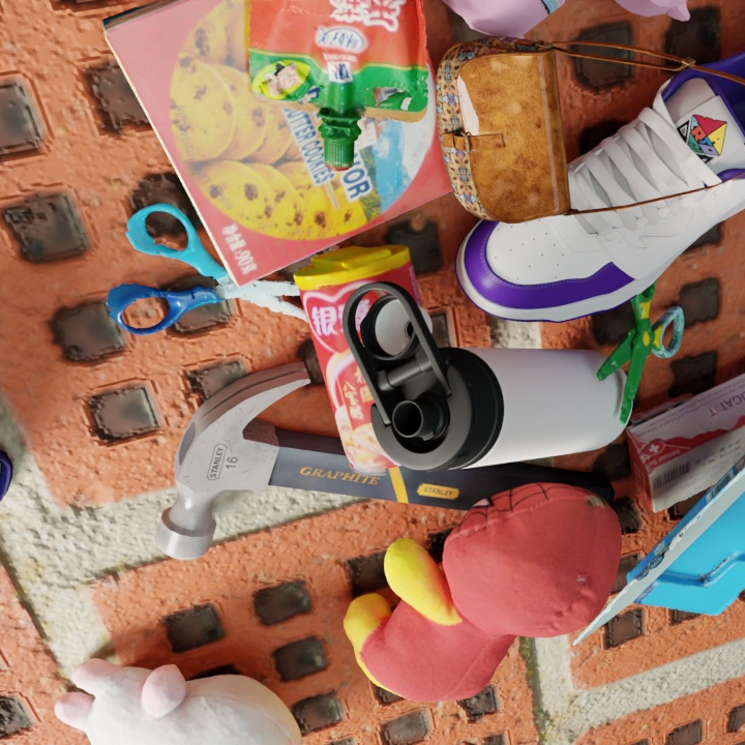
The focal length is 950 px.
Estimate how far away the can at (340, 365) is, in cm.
55.6
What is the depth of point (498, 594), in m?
0.599
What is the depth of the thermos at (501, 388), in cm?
55.7
